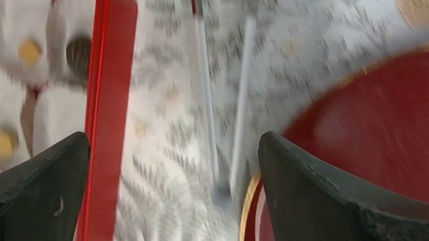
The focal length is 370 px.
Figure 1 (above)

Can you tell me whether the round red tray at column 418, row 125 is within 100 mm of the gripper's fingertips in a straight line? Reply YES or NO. NO
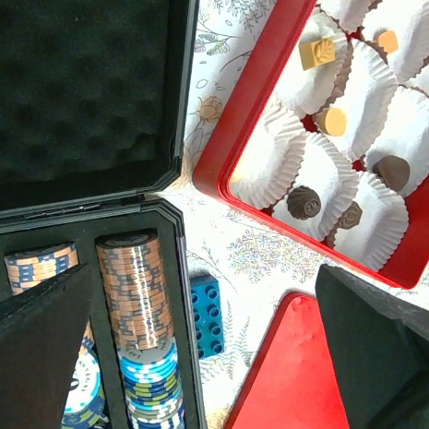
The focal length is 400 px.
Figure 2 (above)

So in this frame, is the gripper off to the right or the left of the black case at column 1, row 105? right
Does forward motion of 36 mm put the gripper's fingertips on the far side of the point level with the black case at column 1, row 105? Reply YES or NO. NO
